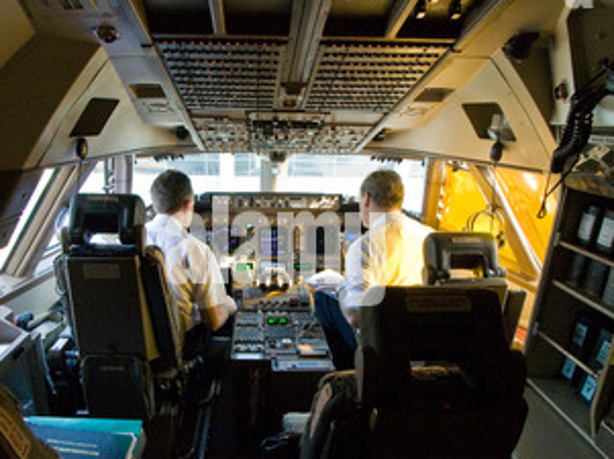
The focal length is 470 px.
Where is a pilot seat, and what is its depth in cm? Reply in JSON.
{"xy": [131, 331], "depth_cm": 184.5}
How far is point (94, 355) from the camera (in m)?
1.885
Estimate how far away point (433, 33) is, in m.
1.331
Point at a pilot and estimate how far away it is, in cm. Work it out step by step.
Location: (372, 262)
Edges: (333, 362), (400, 178)
Span in the image = √((400 − 333)² + (362 − 178)²) = 196 px
True span ≈ 91.9 cm
Depth = focal length × true span ÷ span in the image = 470 × 91.9 ÷ 196 = 220.4 cm
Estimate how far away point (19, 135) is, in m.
1.526
